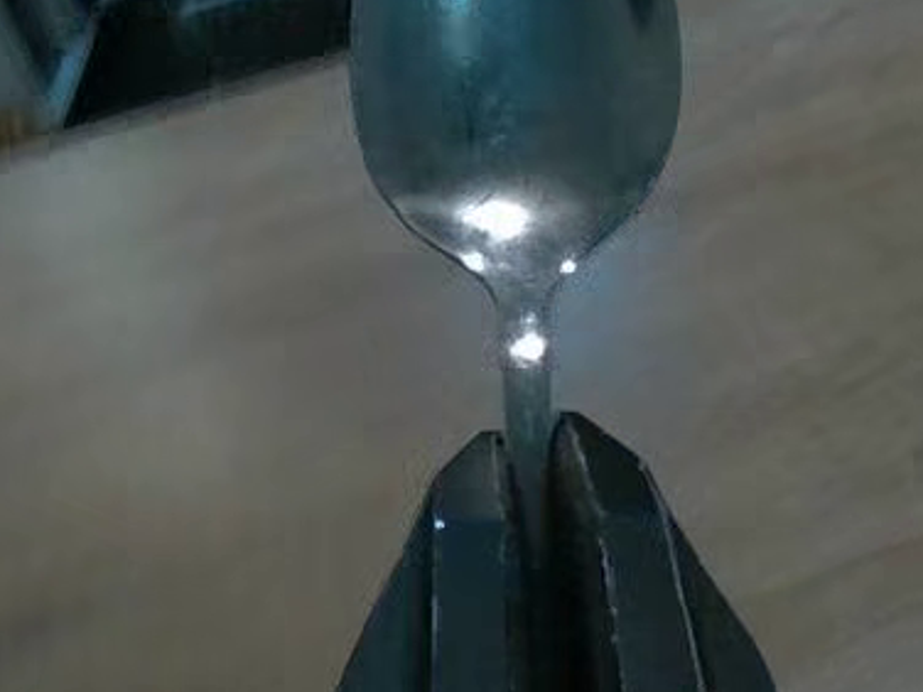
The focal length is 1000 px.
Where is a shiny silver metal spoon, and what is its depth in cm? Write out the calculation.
Pixel: (516, 62)
Edges: (364, 157), (666, 157)
Apparent size = 666 - 364 = 302 px
Physical size ≈ 3.8 cm
Depth = focal length · physical size / apparent size = 1000 · 3.8 / 302 = 12.6 cm
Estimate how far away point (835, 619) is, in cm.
21.1
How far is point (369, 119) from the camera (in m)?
0.129
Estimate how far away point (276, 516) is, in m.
0.275
